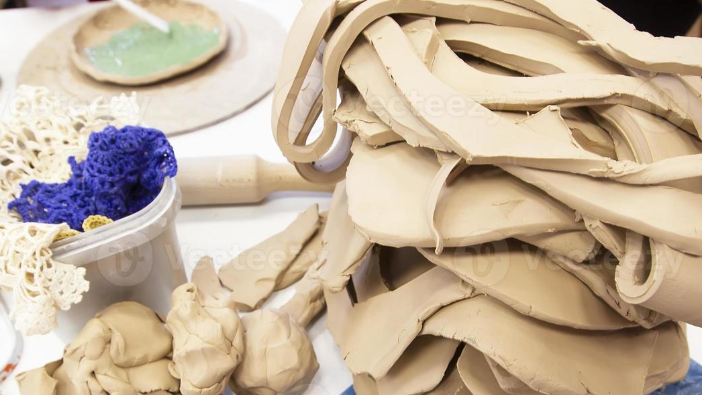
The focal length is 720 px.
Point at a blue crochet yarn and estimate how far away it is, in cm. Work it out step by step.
Position in the image: (102, 179)
Opposite edges: (21, 217), (169, 148)
Size in pixels = √((169 - 21)² + (217 - 148)²) = 163 px
True size ≈ 11.9 cm
Distance from the camera = focal length · true size / size in pixels = 720 · 11.9 / 163 = 52.6 cm
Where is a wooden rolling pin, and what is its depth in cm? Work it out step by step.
Position in the image: (238, 181)
Opposite edges: (175, 179), (333, 184)
Size in pixels = √((333 - 175)² + (184 - 179)²) = 158 px
True size ≈ 15.3 cm
Distance from the camera = focal length · true size / size in pixels = 720 · 15.3 / 158 = 69.7 cm
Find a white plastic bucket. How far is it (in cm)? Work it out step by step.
Position in the image: (127, 261)
Opposite edges: (56, 326), (180, 204)
Size in pixels = √((180 - 56)² + (326 - 204)²) = 174 px
True size ≈ 13.2 cm
Distance from the camera = focal length · true size / size in pixels = 720 · 13.2 / 174 = 54.6 cm
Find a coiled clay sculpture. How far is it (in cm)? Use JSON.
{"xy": [522, 187], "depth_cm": 39.9}
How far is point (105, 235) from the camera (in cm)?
50.4
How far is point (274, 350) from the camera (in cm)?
53.0
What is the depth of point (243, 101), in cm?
82.7
